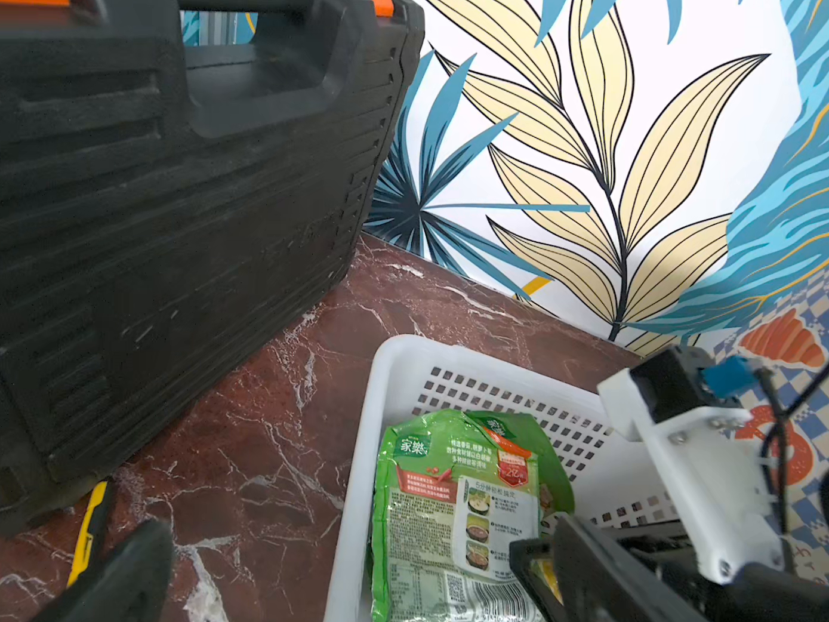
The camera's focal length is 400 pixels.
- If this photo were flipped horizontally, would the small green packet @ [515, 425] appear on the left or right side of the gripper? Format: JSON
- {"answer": "left"}
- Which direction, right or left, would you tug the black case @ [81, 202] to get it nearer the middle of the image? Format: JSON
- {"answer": "right"}
